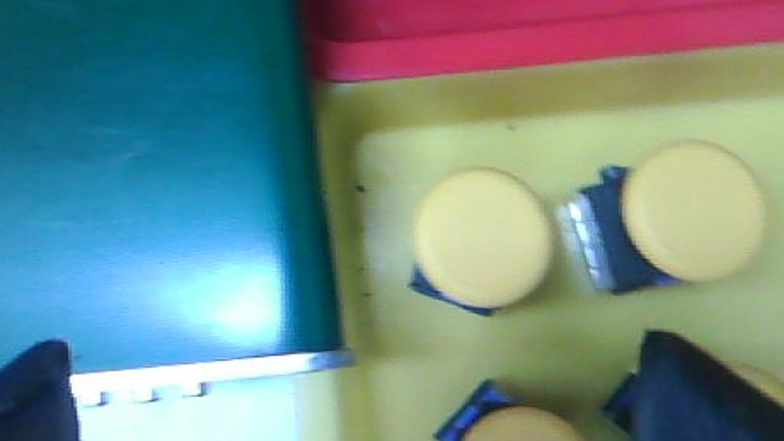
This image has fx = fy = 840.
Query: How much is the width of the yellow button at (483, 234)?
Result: about 1.5 inches
